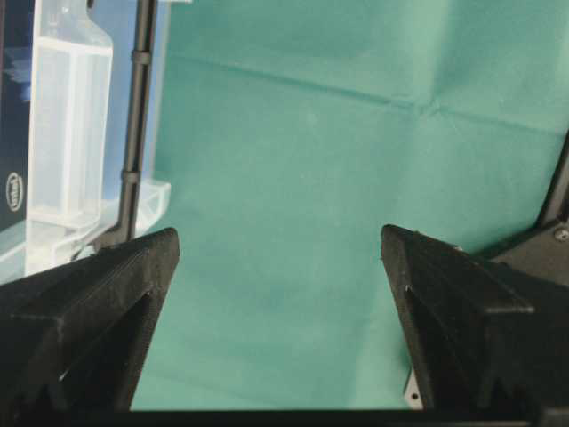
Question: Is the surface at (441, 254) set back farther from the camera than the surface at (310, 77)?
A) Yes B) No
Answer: B

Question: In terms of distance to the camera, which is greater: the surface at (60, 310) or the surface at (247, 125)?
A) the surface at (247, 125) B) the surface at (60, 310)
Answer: A

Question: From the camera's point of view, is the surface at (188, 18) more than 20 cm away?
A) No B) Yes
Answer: B

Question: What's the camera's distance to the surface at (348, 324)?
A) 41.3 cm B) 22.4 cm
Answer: A

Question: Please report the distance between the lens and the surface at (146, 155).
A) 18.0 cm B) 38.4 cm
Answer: B

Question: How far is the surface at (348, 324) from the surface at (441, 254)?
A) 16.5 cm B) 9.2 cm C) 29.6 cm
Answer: C

